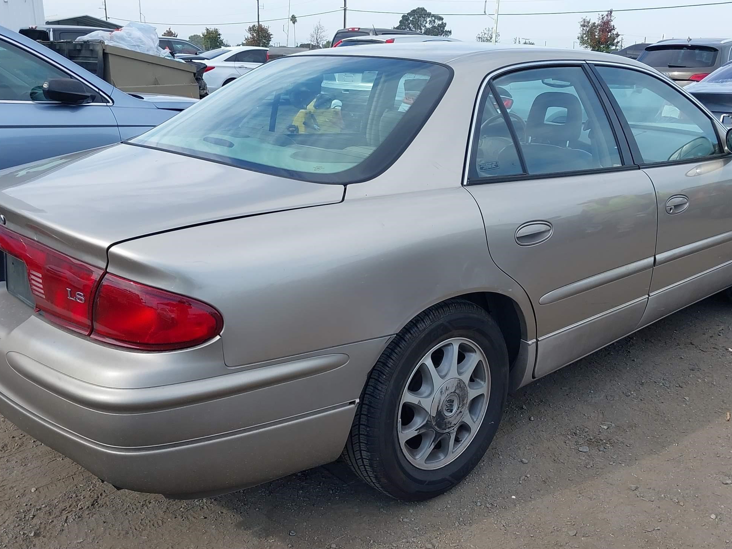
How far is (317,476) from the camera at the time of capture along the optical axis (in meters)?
2.76

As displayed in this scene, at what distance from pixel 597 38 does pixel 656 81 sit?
48.2m

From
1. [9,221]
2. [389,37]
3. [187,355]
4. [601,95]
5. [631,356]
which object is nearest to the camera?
[187,355]

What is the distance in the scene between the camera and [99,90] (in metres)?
4.73

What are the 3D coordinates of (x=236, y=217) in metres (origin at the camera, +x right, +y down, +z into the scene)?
(-0.36, -0.16, 2.06)

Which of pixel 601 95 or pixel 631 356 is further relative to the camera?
pixel 631 356

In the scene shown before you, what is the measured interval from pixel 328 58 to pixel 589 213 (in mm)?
1254

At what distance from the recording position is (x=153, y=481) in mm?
1990

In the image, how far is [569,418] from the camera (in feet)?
10.6

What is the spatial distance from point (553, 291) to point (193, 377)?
57.6 inches

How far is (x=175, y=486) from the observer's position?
6.62 ft

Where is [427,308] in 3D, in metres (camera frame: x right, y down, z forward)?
(0.19, 0.11, 2.33)

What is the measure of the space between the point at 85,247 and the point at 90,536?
1.04 m

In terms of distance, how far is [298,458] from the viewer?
2.19 metres

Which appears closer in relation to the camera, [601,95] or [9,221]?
[9,221]

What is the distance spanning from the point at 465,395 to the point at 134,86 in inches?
292

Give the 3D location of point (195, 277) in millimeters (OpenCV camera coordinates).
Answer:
(-433, 8, 1875)

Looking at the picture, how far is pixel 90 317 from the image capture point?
6.50 ft

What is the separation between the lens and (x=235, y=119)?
9.42ft

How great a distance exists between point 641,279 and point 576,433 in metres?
0.74

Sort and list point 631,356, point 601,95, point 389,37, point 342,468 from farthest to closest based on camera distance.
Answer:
point 389,37, point 631,356, point 601,95, point 342,468

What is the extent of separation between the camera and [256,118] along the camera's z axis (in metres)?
2.82

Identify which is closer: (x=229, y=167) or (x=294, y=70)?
(x=229, y=167)
